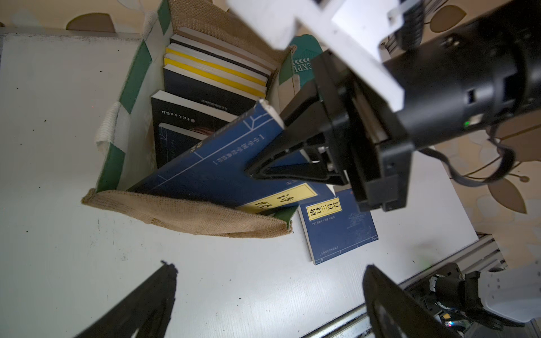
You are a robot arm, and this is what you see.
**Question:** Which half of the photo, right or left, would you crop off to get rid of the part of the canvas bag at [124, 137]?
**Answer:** Left

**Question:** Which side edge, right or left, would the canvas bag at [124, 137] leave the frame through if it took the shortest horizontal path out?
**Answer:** Left

